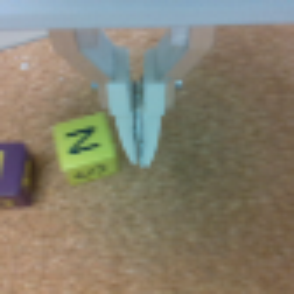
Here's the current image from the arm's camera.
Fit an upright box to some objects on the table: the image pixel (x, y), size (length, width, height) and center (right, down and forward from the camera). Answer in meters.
1. yellow-green letter cube: [85, 148], [0.040, 0.035, 0.034], [-0.040, 0.003, 0.258] m

